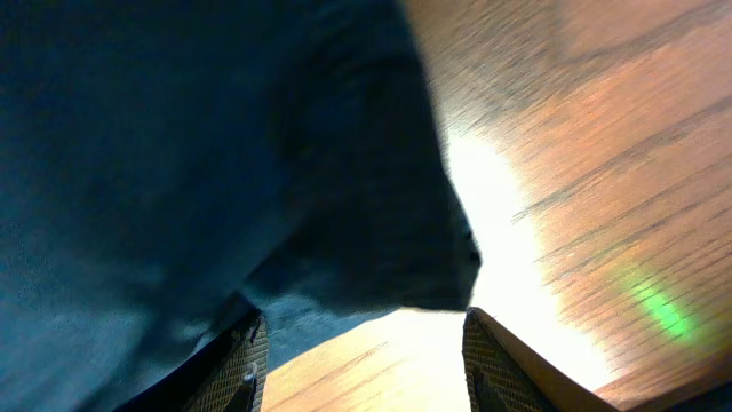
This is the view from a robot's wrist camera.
How long is a straight line from the fingertips to the navy garment at <224, 184> (cm)? Answer in a sentence. The navy garment at <224, 184> is located 5.1 cm from the end effector's fingertips.
